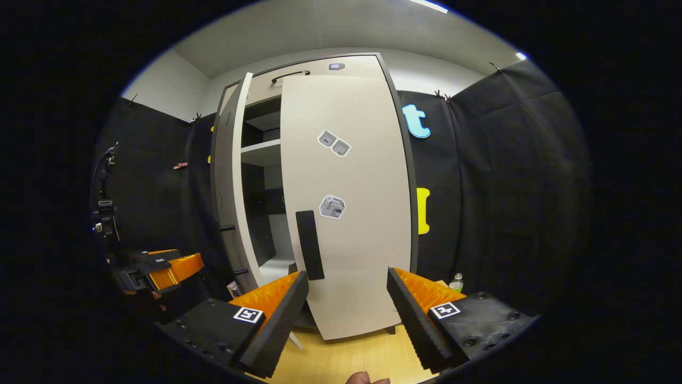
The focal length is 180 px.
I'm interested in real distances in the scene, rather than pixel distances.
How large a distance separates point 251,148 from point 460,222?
133.3cm

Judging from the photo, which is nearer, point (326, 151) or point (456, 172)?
point (326, 151)

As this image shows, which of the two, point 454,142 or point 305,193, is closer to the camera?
point 305,193

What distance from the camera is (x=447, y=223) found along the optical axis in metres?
1.026

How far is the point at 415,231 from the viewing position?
0.359m

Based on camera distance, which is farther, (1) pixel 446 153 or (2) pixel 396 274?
(1) pixel 446 153

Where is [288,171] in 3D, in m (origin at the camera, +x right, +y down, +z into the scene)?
(-0.101, -0.053, 0.308)

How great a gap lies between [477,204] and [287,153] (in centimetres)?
115.4

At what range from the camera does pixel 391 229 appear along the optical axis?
0.352 m

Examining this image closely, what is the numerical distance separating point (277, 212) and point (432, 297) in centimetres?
70.3

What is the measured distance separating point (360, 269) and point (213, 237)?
1004mm

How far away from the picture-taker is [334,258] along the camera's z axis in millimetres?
335

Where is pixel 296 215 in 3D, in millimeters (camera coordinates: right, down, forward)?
(-86, 41, 313)

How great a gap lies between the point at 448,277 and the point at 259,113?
166.9 cm

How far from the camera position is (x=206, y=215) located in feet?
2.748

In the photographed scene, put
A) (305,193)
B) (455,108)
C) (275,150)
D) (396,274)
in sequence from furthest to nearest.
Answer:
(455,108), (275,150), (305,193), (396,274)

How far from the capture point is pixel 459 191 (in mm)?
1018

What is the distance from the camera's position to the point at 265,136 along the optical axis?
0.652 metres

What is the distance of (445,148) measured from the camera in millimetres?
1003

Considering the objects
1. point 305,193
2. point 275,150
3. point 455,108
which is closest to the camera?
point 305,193

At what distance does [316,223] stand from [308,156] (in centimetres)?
14.9

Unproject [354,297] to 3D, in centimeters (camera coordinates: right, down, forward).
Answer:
(3.0, 27.7, 34.7)

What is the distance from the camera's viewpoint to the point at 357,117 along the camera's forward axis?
330 mm
